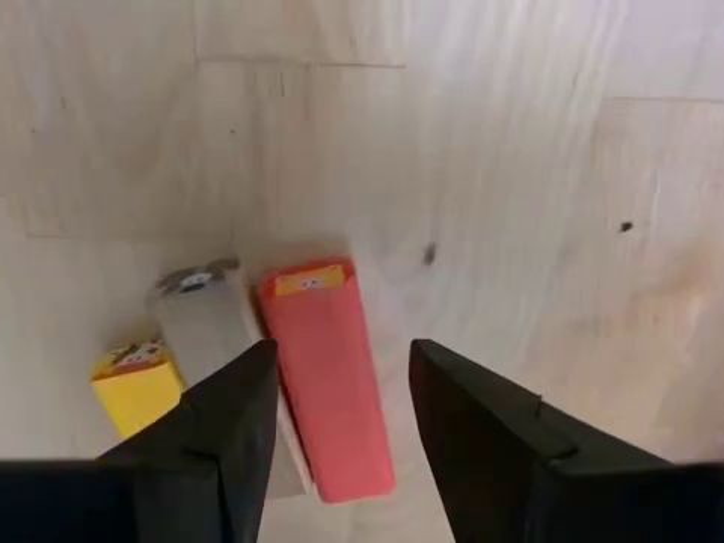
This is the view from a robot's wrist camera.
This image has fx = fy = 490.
For this frame, decide whether the end effector is aligned with the red block at pixel column 311, row 291 to within 1 inch.
=> yes
Say whether I should move up or down, in my camera's view, to point at the yellow block at pixel column 138, row 383. Answer in a sentence.
=> In my own camera frame, to point at the yellow block at pixel column 138, row 383 I have to go down.
How far must the arm move sideways so the gripper is aligned with the yellow block at pixel column 138, row 383? Answer in a sentence.
=> For the fingers to line up with the yellow block at pixel column 138, row 383, the hand should shift 2.1 inches to the left.
how much further forward from the fingertips to the yellow block at pixel column 138, row 383
Answer in a sentence.
=> Looking down the gripper's axis, the fingertips are behind the yellow block at pixel column 138, row 383 by 0.5 inches.
